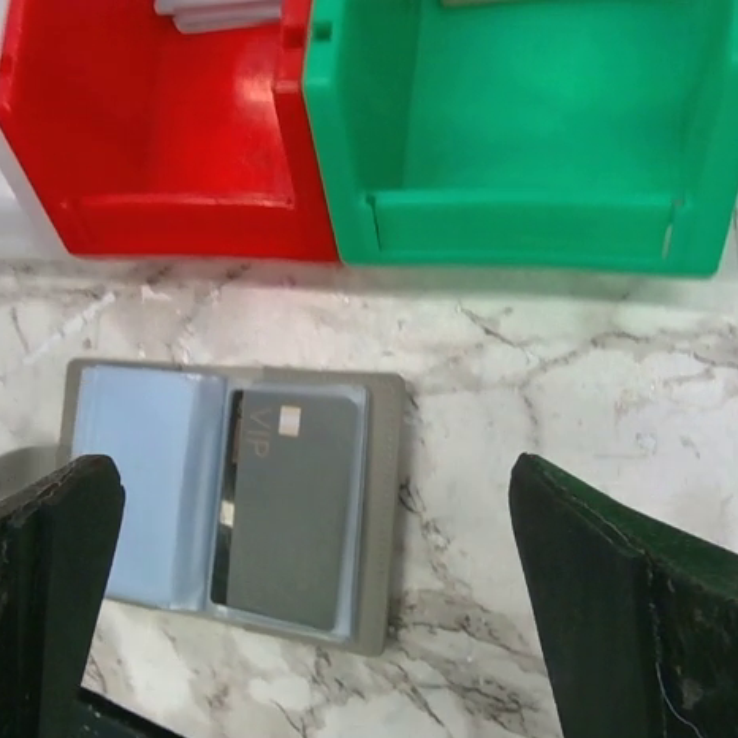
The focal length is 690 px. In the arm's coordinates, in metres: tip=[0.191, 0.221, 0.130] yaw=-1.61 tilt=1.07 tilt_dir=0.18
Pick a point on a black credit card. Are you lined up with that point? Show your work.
Black credit card: pixel (296, 442)
Spot straight below the gripper: (436, 478)
Offset right in the image ~ -0.051 m
Offset up in the image ~ 0.014 m
Image right, in the arm's axes = (cos(yaw), sin(yaw)) = (cos(-1.61), sin(-1.61)) = (-0.039, -0.999)
Image up, in the arm's axes = (-sin(yaw), cos(yaw)) = (0.999, -0.039)
Move = offset right * image right + offset up * image up = -0.051 * (-0.039, -0.999) + 0.014 * (0.999, -0.039) = (0.016, 0.050) m
Target = tip + move = (0.191, 0.221) + (0.016, 0.050) = (0.207, 0.271) m
Length of the move = sqrt(0.016**2 + 0.050**2) = 0.052 m
Lined up (within 0.02 m)? 0.052 >= 0.02, so no
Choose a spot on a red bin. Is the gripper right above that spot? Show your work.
Red bin: pixel (152, 119)
Spot straight below the gripper: (436, 478)
Offset right in the image ~ -0.120 m
Offset up in the image ~ 0.160 m
Image right, in the arm's axes = (cos(yaw), sin(yaw)) = (cos(-1.61), sin(-1.61)) = (-0.039, -0.999)
Image up, in the arm's axes = (-sin(yaw), cos(yaw)) = (0.999, -0.039)
Move = offset right * image right + offset up * image up = -0.120 * (-0.039, -0.999) + 0.160 * (0.999, -0.039) = (0.165, 0.114) m
Target = tip + move = (0.191, 0.221) + (0.165, 0.114) = (0.356, 0.335) m
Length of the move = sqrt(0.165**2 + 0.114**2) = 0.201 m
Lined up (within 0.02 m)? 0.201 >= 0.02, so no
